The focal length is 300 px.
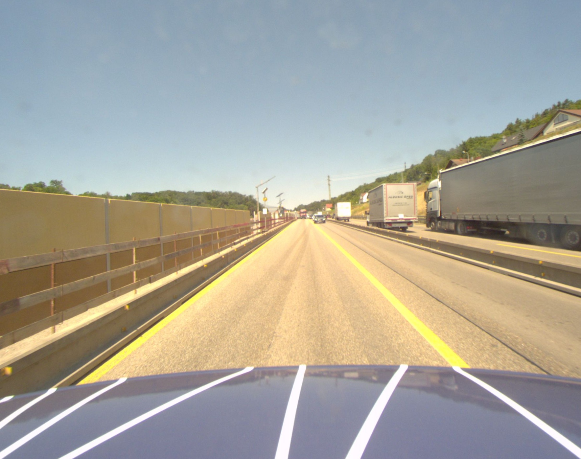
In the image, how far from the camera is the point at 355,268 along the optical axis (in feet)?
28.6

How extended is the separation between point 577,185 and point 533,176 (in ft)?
6.14

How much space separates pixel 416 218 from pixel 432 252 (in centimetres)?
941

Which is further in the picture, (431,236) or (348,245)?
(431,236)

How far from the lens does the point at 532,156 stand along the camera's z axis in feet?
36.0

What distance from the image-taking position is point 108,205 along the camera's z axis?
13976mm

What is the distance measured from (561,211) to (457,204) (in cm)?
692

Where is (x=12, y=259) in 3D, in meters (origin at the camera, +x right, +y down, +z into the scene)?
(-8.38, 0.87, 9.52)

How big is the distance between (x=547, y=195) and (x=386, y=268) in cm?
718

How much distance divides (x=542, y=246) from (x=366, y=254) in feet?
23.8

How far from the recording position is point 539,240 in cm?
1102

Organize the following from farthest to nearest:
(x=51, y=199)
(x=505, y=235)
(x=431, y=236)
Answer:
(x=431, y=236) > (x=505, y=235) > (x=51, y=199)

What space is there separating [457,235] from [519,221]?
6508 mm

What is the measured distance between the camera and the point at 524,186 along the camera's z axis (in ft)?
37.7

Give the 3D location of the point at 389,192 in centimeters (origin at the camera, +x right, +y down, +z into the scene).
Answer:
(639, -241, 1875)

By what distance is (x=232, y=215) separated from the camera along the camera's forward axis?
3640 centimetres

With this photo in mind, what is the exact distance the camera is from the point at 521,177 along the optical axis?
11.6 metres

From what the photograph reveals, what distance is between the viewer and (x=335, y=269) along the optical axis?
8753 mm

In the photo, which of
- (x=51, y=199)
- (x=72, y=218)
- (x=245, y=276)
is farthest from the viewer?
(x=72, y=218)

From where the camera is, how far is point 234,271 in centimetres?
922

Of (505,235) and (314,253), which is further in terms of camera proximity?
(505,235)

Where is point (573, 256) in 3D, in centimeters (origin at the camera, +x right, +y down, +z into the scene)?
(923, 88, 935)

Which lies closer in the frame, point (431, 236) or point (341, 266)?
point (341, 266)
